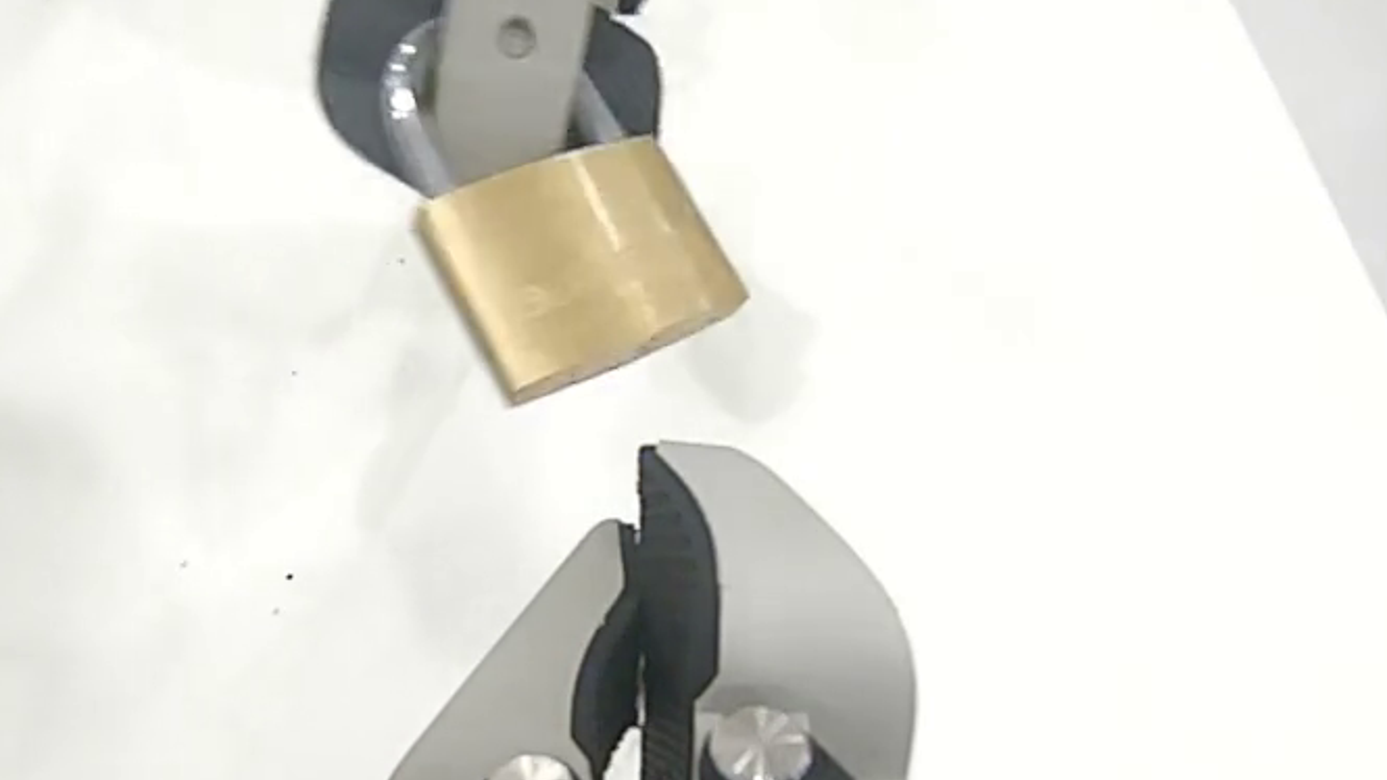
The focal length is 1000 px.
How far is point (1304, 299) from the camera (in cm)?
42.0
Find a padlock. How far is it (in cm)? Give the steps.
Position in the image: (578, 261)
Opposite edges: (430, 250), (635, 137)
Size in pixels = √((635 - 430)² + (250 - 137)²) = 234 px
Physical size ≈ 3.8 cm
Depth = focal length · physical size / size in pixels = 1000 · 3.8 / 234 = 16.2 cm
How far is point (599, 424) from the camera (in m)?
0.360
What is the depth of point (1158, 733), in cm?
35.2
